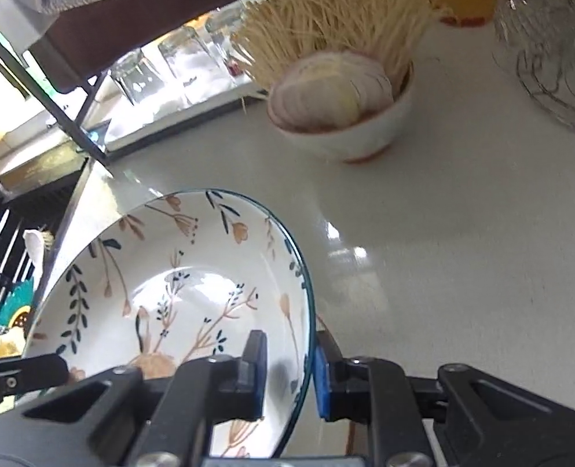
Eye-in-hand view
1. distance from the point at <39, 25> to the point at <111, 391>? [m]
0.442 m
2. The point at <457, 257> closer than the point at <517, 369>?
no
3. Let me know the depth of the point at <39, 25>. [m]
0.362 m
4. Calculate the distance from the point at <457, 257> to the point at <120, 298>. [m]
0.205 m
